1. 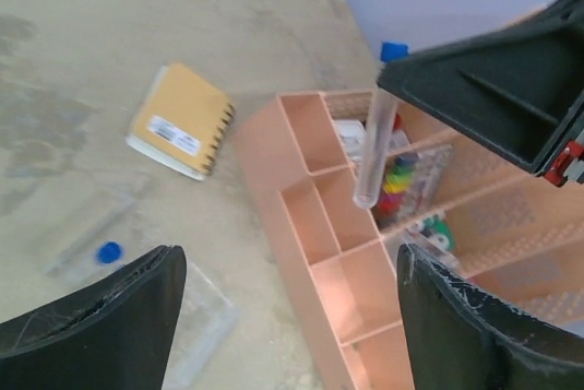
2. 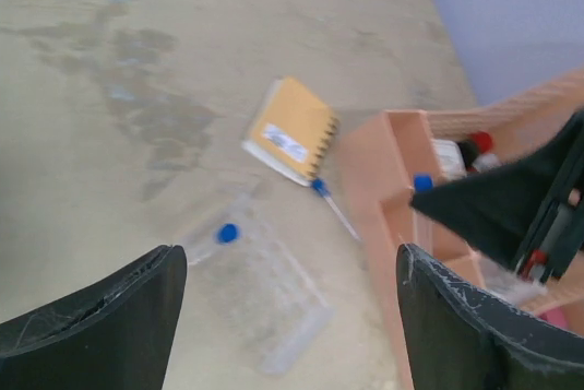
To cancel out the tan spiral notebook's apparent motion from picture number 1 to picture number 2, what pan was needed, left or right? Right.
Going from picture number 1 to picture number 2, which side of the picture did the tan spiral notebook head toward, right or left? Right.
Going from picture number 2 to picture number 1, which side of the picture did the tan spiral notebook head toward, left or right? Left.
